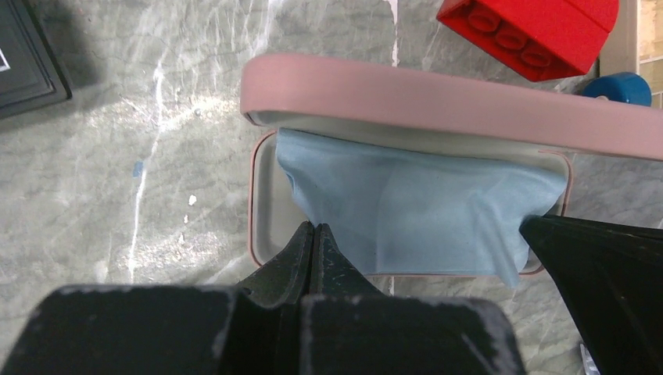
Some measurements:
How far is it from the surface at <90, 229> over to the light blue cloth at pixel <415, 212>? 15.4 centimetres
Is the surface at <470, 250> in excess of 10 centimetres from the lens? yes
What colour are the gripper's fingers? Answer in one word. Black
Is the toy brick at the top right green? No, the toy brick at the top right is red.
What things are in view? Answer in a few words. Open case, cloth, toy brick, small round object, dark object, gripper
Where along the depth axis is the surface at <90, 229>, counting from the camera? 15.8 centimetres
